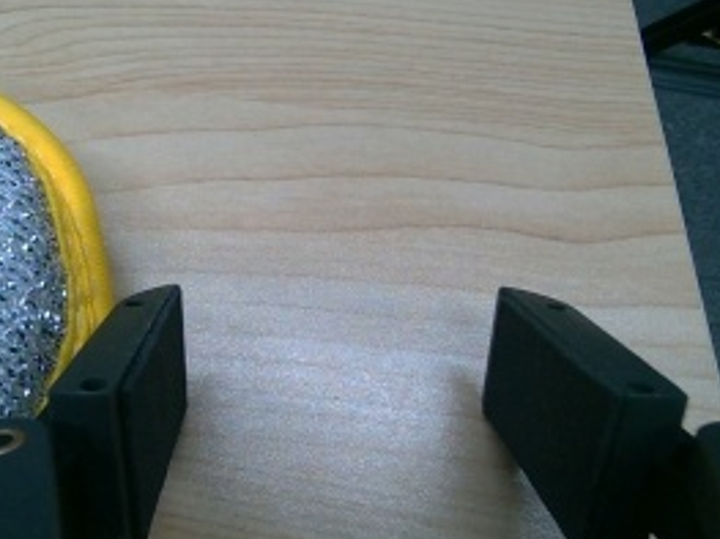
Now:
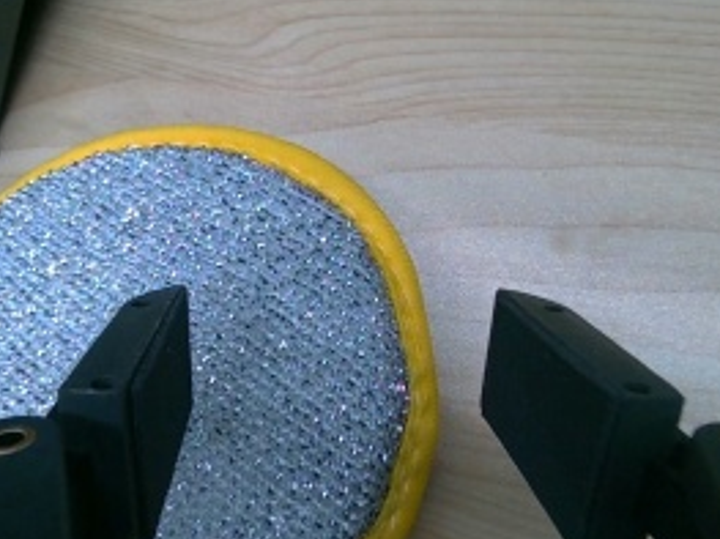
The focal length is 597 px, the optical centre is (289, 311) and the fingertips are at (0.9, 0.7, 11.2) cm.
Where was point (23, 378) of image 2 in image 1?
out of view
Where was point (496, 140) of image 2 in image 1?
[210, 108]
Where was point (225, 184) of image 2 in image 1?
out of view
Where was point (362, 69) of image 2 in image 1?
[79, 51]
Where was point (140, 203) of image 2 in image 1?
out of view
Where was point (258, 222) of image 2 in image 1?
out of view
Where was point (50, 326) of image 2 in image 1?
out of view
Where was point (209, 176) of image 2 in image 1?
out of view
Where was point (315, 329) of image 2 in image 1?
out of view
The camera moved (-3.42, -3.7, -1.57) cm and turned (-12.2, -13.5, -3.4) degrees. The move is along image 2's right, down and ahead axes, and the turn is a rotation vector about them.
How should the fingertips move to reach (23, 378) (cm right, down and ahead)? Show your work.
In image 1: out of view, so can't triangulate
Depth ≈ 11.9 cm
Right of the camera = (x - centre x) × depth / focal length = (23 - 289) × 11.9 / 597 = -5.3 cm
Down from the camera = (y - centre y) × depth / focal length = (378 - 311) × 11.9 / 597 = 1.3 cm
Offset = (right, down, depth) - fingertips = (-5.3, 1.3, 11.9) - (0.9, 0.7, 11.2) = (-6.2, 0.6, 0.7) cm
Would closing now pinch that exact spot? no
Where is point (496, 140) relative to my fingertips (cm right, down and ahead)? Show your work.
In image 1: (210, 108)
Lens distortion: small
Without the rotation = (210, 108) rotated by (12.2, 13.5, 3.4) degrees = (369, -48)
Shift in y = -48 - 140 = -188 px
Pixels from centre = -48 - 311 = -359 px
Depth = (focal length × move down - pixels from centre × move ahead) / shift = (597 × (-3.7) - (-359) × (-1.57)) / (-188) = (-2208.9 - 563.63) / (-188) = -2772.53 / (-188) = 14.7 cm
Right of the camera = (x - centre x) × depth / focal length = (496 - 289) × 14.7 / 597 = 5.1 cm
Down from the camera = (y - centre y) × depth / focal length = (140 - 311) × 14.7 / 597 = -4.2 cm
Offset = (right, down, depth) - fingertips = (5.1, -4.2, 14.7) - (0.9, 0.7, 11.2) = (4.2, -4.9, 3.5) cm
Would closing now pinch that exact spot? no
